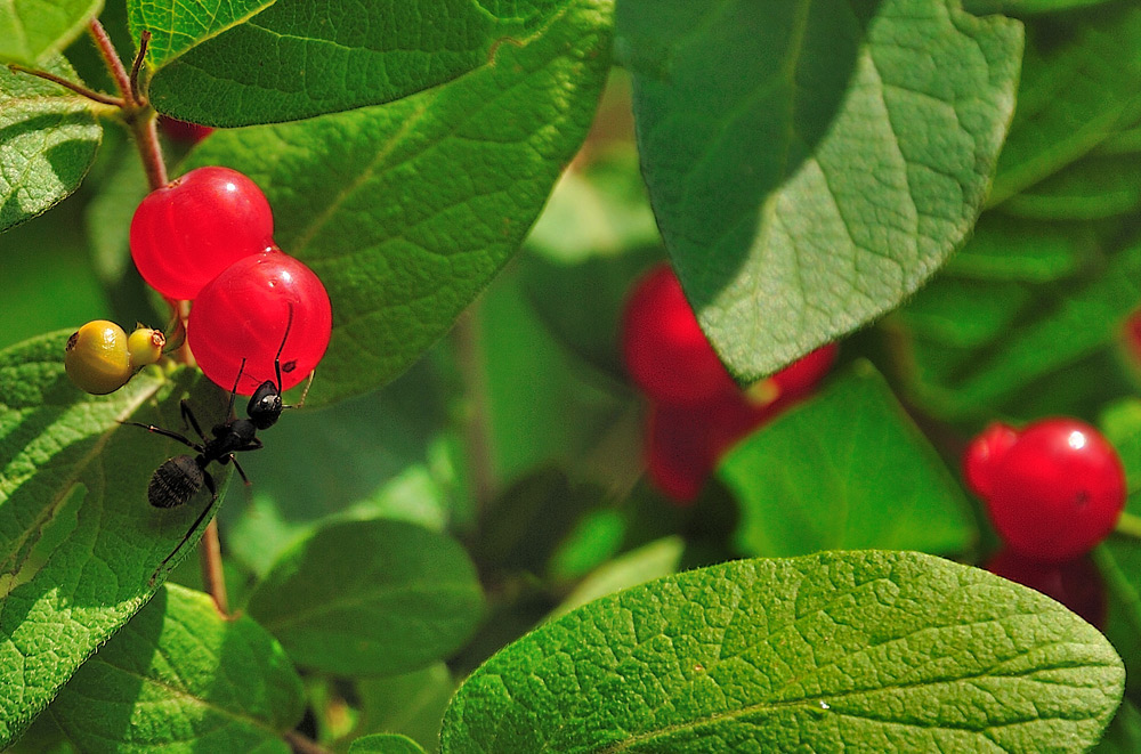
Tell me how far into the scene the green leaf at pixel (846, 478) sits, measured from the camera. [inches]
That's 4.0in.
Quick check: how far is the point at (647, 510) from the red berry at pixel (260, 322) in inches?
The distance is about 1.9in.
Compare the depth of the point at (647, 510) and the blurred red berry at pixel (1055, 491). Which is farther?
Looks like the point at (647, 510).
